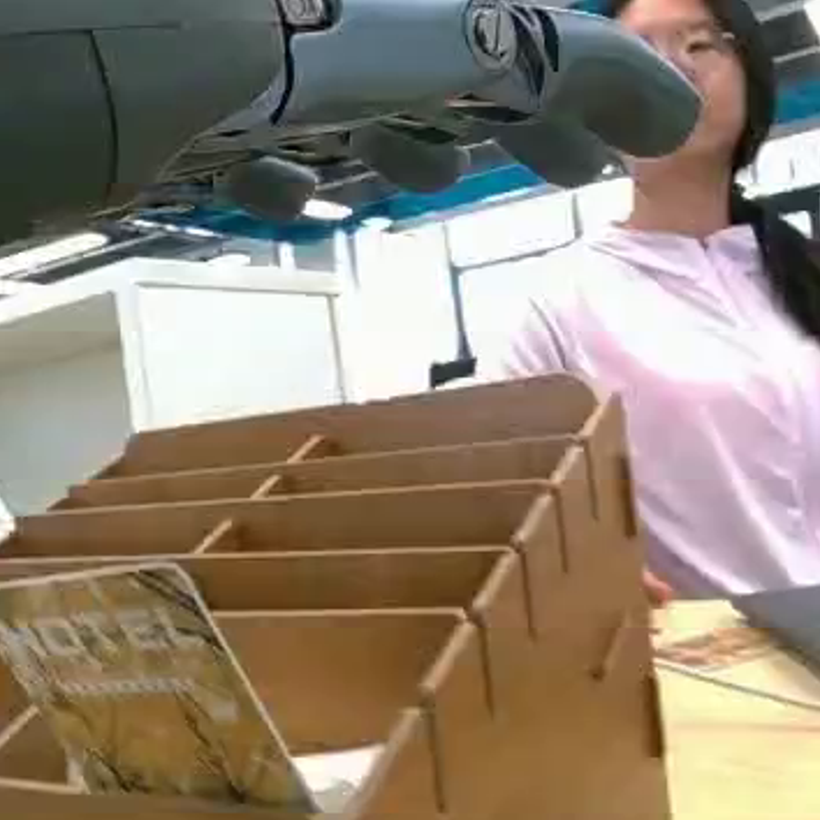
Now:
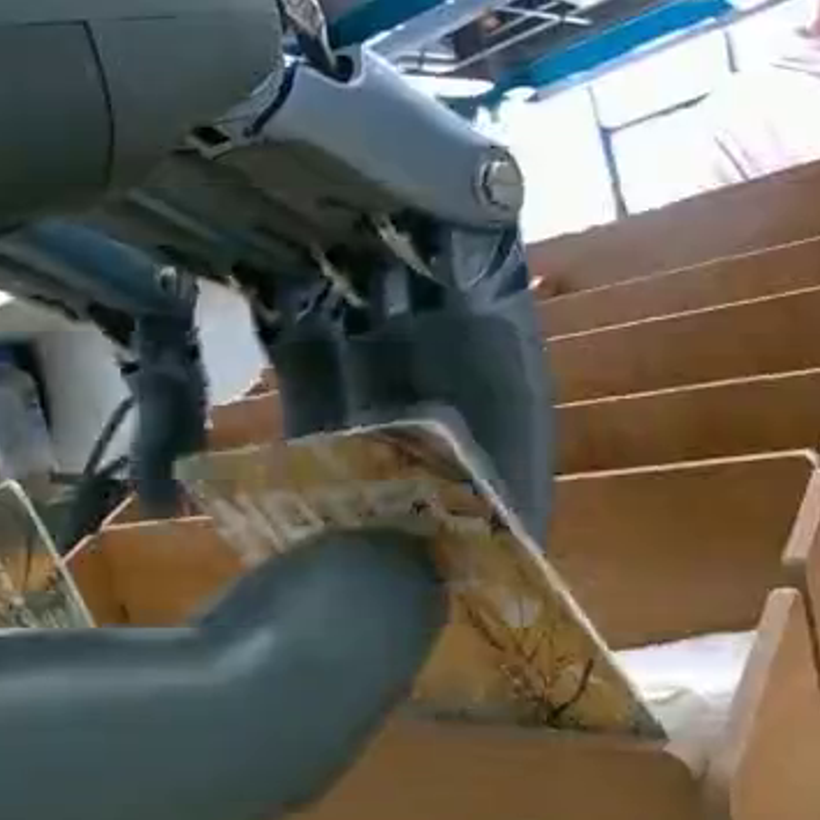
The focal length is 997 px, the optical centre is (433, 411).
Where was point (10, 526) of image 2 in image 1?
out of view
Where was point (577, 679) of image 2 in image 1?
[260, 766]
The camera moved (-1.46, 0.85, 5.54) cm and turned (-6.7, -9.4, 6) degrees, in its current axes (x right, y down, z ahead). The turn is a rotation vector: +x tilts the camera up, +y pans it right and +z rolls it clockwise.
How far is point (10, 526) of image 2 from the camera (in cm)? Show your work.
In image 1: out of view, so can't triangulate
Depth ≈ 21.0 cm
